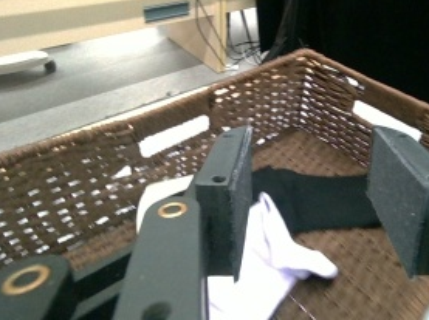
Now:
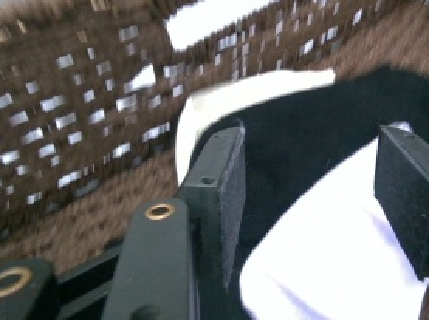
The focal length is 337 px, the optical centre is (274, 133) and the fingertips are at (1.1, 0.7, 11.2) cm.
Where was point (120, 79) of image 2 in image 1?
[111, 172]
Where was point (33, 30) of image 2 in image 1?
[77, 145]
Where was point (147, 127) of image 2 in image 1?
[120, 206]
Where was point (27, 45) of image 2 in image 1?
[72, 152]
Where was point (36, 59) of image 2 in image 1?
[73, 159]
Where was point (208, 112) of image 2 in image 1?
[159, 193]
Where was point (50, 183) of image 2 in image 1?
[54, 239]
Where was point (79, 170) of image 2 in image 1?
[73, 233]
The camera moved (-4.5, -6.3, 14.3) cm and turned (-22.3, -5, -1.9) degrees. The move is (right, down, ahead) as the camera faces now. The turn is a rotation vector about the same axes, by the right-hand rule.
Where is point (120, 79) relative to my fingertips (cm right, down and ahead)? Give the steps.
In image 1: (111, 172)
Lens distortion: small
With the camera's turn undone = (111, 172) rotated by (22.3, 5, 1.9) degrees = (142, 34)
Shift in y = 34 - 79 = -45 px
Pixels from centre = 34 - 133 = -99 px
Depth = (focal length * move down - pixels from centre * move ahead) / shift = (337 * (-6.3) - (-99) * 14.3) / (-45) = (-2123.1 - (-1415.7)) / (-45) = -707.4 / (-45) = 15.7 cm
Right of the camera = (x - centre x) * depth / focal length = (120 - 274) * 15.7 / 337 = -7.2 cm
Down from the camera = (y - centre y) * depth / focal length = (79 - 133) * 15.7 / 337 = -2.5 cm
From the fingertips = (right, down, depth) - fingertips = (-7.2, -2.5, 15.7) - (1.1, 0.7, 11.2) = (-8.3, -3.2, 4.5) cm
Between the fingers? no
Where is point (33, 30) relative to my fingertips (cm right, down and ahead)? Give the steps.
In image 1: (77, 145)
Lens distortion: small
With the camera's turn undone = (77, 145) rotated by (22.3, 5, 1.9) degrees = (105, 5)
Shift in x = 105 - 33 = 72 px
Pixels from centre = 105 - 274 = -169 px
Depth = (focal length * move right - pixels from centre * move ahead) / shift = (337 * (-4.5) - (-169) * 14.3) / 72 = (-1516.5 - (-2416.7)) / 72 = 900.2 / 72 = 12.5 cm
Right of the camera ≈ -9.1 cm
Down from the camera ≈ -3.9 cm
From the fingertips = (right, down, depth) - fingertips = (-9.1, -3.9, 12.5) - (1.1, 0.7, 11.2) = (-10.2, -4.6, 1.3) cm
Between the fingers? no
